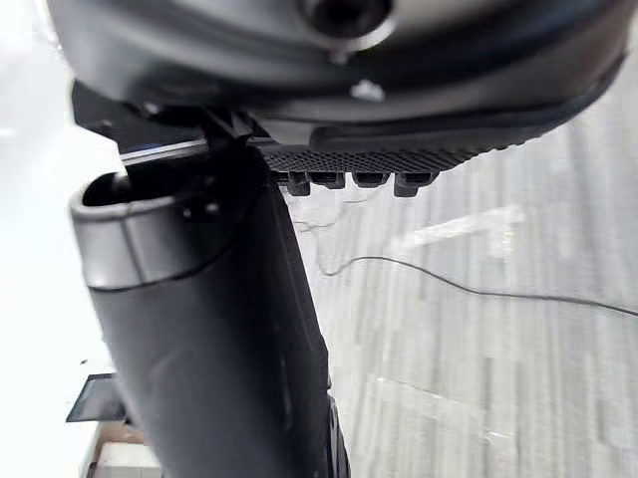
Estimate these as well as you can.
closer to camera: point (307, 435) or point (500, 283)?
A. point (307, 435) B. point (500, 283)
A
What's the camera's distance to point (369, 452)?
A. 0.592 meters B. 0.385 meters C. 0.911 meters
C
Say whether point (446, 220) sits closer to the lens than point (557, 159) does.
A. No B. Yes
A
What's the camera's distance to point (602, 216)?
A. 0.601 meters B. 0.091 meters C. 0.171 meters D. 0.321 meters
A
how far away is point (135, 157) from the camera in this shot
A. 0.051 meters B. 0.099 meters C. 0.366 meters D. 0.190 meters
A
